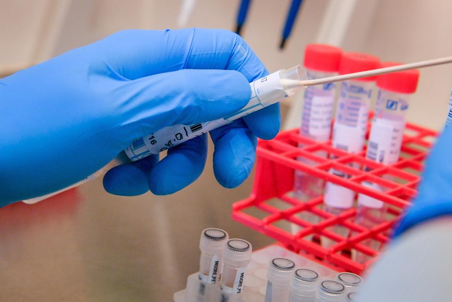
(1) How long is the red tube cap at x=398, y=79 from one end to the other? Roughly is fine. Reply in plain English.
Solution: My estimate is 2 cm.
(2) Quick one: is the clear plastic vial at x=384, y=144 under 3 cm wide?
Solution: yes
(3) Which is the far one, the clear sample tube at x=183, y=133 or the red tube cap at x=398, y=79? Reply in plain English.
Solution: I think the red tube cap.
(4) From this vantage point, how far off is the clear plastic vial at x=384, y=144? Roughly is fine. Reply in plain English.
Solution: Its depth is about 42 cm.
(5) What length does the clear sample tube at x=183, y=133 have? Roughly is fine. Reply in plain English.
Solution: 13 cm end to end.
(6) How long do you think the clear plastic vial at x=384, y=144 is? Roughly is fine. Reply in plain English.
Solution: About 10 cm.
